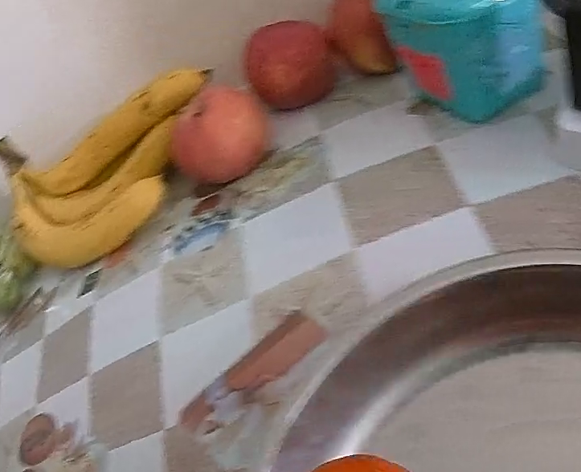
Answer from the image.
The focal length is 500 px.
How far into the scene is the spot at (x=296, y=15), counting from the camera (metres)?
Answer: 0.421 metres
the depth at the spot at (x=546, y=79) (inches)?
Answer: 11.5 inches
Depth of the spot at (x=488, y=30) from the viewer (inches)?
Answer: 9.6 inches
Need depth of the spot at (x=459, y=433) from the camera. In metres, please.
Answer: 0.179 metres
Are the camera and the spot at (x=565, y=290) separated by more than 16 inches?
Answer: no
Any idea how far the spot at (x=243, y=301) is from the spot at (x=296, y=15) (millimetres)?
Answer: 280 millimetres
